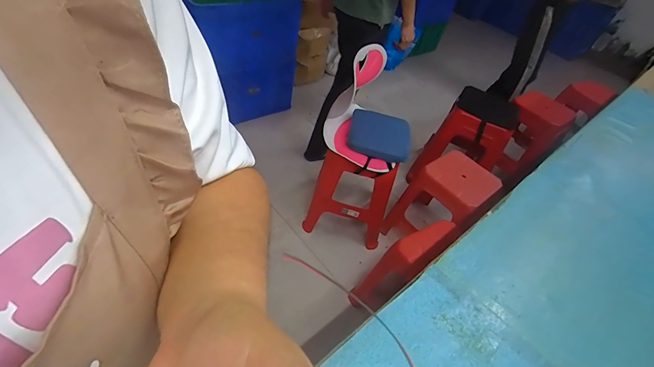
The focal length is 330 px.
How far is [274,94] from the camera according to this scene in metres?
2.280

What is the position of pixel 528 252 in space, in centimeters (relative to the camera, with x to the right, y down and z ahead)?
(43.1, 14.8, 70.0)

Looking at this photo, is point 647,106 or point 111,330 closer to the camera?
point 111,330

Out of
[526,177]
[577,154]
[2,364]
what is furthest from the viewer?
[577,154]

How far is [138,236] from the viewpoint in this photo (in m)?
0.178

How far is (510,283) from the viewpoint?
0.637 metres

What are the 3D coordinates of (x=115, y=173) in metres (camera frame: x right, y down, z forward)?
(-0.105, -0.005, 0.162)

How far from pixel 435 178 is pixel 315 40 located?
158.5 cm

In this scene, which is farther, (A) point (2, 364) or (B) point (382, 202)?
(B) point (382, 202)

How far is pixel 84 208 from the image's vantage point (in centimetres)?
14.7

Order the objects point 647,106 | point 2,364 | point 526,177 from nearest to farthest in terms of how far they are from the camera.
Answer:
point 2,364, point 526,177, point 647,106

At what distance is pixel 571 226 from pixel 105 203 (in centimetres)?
93.8

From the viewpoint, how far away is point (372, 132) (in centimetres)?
127.3

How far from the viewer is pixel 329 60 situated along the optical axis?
8.526 feet

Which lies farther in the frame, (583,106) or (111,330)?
(583,106)

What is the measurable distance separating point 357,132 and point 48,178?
3.852ft

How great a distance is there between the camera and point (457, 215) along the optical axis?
1202mm

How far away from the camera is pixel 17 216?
124 millimetres

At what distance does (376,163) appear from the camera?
1.236 meters

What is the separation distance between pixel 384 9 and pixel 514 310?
1243 mm

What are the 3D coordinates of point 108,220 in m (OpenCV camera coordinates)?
(-0.106, 0.018, 0.159)

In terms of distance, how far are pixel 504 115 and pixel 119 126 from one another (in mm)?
1819

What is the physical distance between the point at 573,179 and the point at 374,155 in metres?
0.611
